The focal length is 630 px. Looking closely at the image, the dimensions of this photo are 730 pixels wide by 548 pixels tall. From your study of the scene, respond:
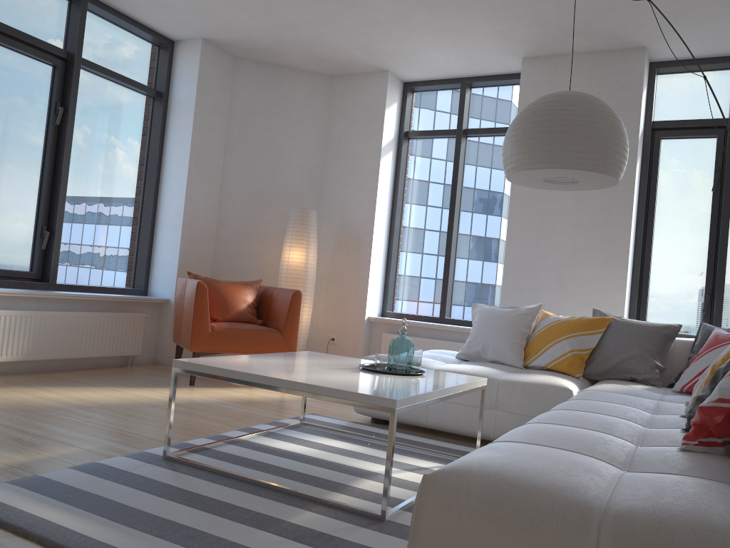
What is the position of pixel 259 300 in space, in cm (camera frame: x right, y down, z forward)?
(-93, 23, 561)

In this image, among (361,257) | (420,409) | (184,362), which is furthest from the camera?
(361,257)

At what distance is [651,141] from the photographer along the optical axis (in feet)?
17.7

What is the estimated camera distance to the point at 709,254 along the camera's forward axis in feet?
16.8

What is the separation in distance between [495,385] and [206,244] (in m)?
3.43

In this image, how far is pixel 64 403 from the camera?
3726 mm

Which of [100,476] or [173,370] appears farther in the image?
[173,370]

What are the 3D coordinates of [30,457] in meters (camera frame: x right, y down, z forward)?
(-1.40, 0.76, 2.64)

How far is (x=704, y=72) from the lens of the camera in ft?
17.3

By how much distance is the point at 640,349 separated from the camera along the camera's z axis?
3.85m

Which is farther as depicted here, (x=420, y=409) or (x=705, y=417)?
(x=420, y=409)

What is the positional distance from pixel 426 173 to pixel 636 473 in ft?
16.3

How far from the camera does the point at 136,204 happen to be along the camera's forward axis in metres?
5.84

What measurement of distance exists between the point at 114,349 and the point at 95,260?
835mm

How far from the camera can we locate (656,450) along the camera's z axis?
6.23 feet

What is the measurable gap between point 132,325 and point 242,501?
3.42m

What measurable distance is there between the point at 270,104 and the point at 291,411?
337 centimetres

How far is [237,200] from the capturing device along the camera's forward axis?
6179 millimetres

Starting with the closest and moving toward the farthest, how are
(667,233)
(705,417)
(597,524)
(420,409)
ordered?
(597,524)
(705,417)
(420,409)
(667,233)

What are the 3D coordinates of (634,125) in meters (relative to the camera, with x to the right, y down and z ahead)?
(2.16, -1.18, 5.06)

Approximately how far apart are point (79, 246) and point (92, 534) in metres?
3.92

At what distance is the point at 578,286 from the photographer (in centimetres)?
517
